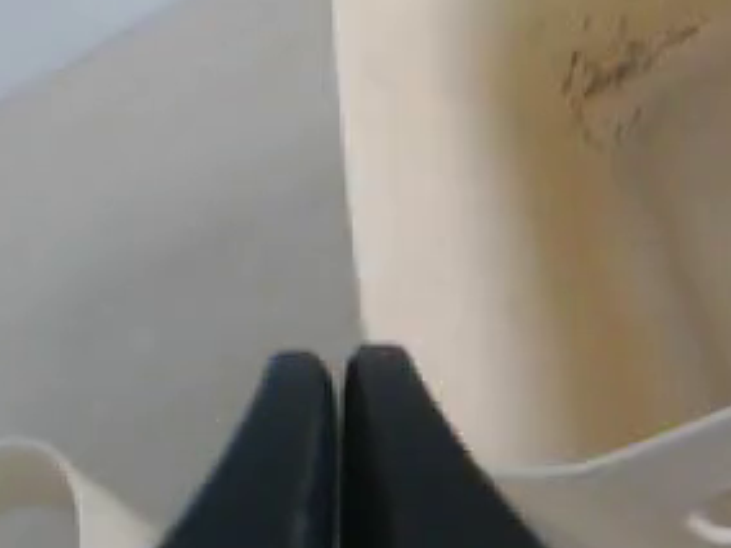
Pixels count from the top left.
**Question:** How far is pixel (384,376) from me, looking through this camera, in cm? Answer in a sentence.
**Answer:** Measured from the camera, pixel (384,376) is 11.2 cm away.

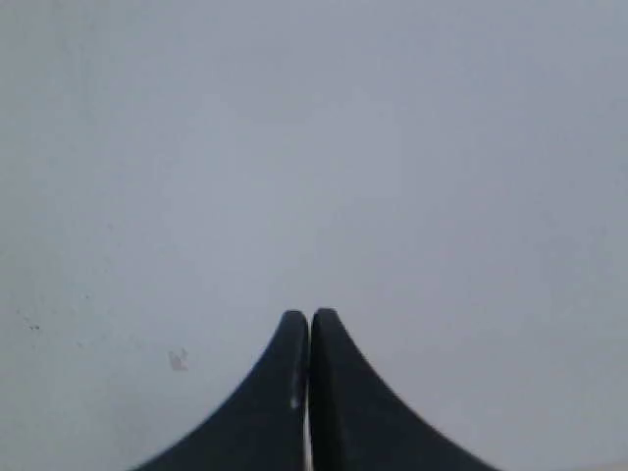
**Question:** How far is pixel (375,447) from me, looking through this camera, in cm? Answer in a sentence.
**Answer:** Measured from the camera, pixel (375,447) is 6.4 cm away.

